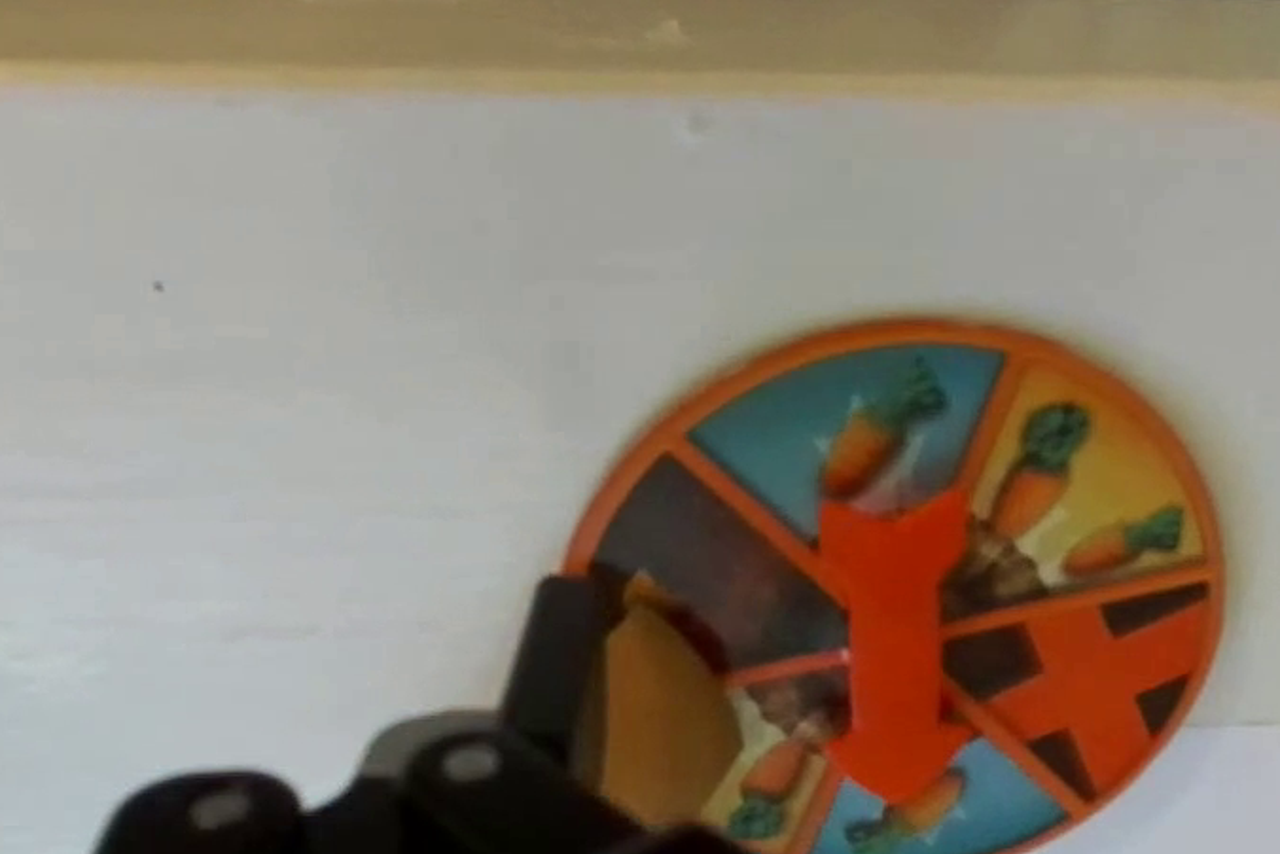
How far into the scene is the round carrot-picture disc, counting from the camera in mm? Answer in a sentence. Relative to the camera, the round carrot-picture disc sits at a depth of 208 millimetres.
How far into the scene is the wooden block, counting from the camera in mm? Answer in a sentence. Relative to the camera, the wooden block sits at a depth of 190 millimetres.
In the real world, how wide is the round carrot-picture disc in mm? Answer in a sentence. From the image, the width of the round carrot-picture disc is estimated at 72 millimetres.
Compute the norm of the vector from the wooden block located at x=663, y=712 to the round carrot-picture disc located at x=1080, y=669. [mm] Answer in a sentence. The estimated distance from the round carrot-picture disc to the wooden block is 64 millimetres.
